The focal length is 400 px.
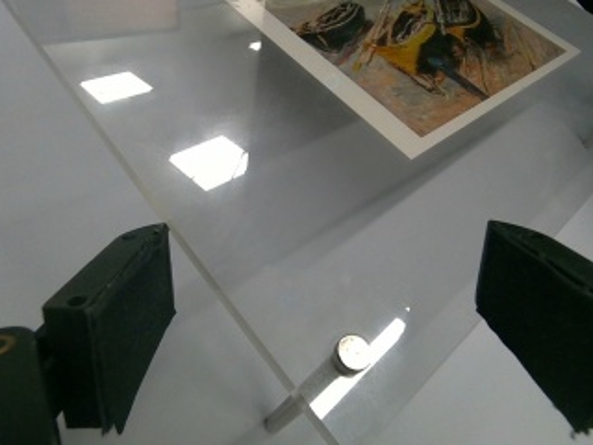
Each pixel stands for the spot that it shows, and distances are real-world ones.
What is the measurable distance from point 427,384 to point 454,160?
0.419 ft

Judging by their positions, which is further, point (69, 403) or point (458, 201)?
point (458, 201)

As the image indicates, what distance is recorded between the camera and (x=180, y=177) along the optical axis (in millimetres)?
157

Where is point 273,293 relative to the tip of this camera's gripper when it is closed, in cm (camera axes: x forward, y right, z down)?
(4.0, -1.4, 2.0)

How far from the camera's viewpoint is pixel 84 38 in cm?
16.3

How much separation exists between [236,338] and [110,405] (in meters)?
0.077

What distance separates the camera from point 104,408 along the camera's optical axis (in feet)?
0.213

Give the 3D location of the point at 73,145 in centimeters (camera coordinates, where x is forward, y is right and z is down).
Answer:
(14.4, -8.2, -2.8)

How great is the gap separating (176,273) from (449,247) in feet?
0.439

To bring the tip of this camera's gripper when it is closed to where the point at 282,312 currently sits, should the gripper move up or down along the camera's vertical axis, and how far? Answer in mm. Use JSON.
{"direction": "down", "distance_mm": 27}

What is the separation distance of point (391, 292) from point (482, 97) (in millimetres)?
92

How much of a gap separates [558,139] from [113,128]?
29.5 cm

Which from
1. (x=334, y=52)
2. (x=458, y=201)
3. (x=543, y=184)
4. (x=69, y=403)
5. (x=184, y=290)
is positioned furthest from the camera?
(x=543, y=184)

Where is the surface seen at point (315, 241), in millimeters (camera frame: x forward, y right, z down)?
(172, 8, 8)

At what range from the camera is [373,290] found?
174 millimetres

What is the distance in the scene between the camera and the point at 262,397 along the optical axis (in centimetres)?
13.7

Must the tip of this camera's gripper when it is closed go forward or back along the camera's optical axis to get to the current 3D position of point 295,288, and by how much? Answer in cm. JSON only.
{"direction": "forward", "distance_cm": 4.5}

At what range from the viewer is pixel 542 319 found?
79 millimetres

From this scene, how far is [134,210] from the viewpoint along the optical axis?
0.144 m

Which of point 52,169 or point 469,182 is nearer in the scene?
point 52,169

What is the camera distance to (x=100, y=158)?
14.6 centimetres

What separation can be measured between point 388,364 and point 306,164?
93 mm

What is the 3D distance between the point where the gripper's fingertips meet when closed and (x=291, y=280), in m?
0.049

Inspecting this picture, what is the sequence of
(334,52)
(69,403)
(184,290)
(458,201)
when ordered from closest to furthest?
(69,403), (184,290), (334,52), (458,201)

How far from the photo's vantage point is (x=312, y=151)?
0.626 ft

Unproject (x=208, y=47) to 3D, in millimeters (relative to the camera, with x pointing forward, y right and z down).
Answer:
(189, -42, -83)
